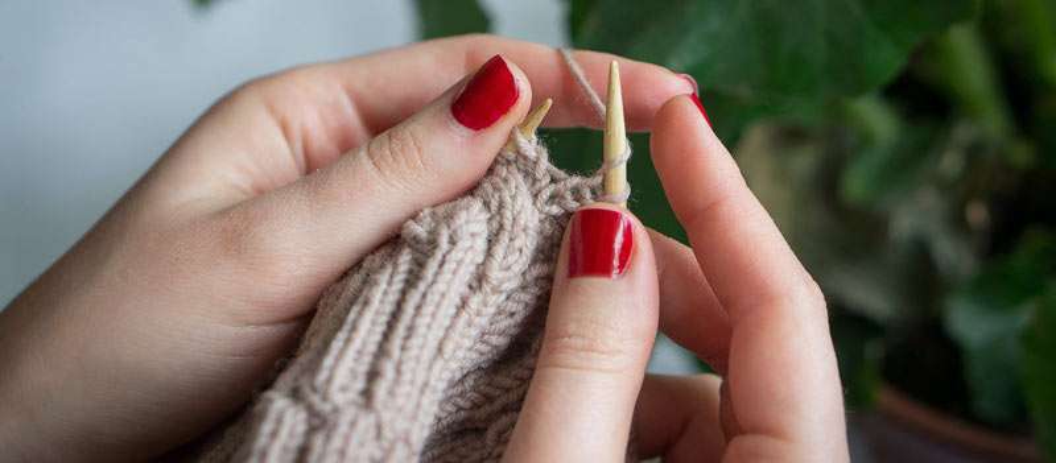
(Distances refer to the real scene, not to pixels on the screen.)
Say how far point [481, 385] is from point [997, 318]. 178mm.
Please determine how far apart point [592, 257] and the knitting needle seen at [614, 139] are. 24mm.
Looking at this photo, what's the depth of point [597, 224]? 254mm.
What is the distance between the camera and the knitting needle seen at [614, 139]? 260mm.
